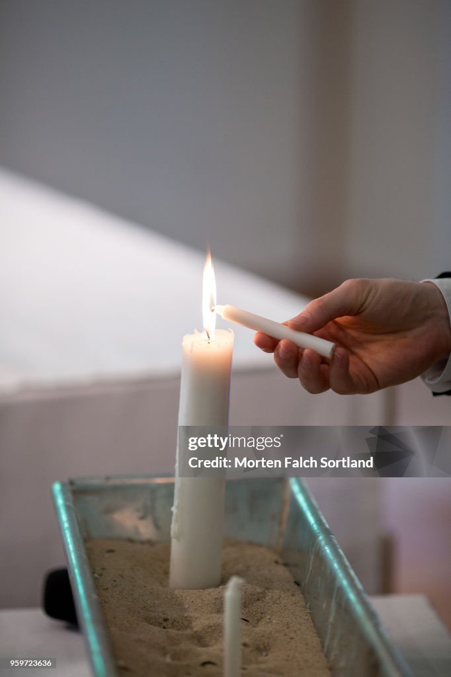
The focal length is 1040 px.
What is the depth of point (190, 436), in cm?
85.7
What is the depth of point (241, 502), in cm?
99.0
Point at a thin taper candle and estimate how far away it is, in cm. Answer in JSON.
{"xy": [276, 330], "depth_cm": 91.9}
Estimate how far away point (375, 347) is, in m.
1.146
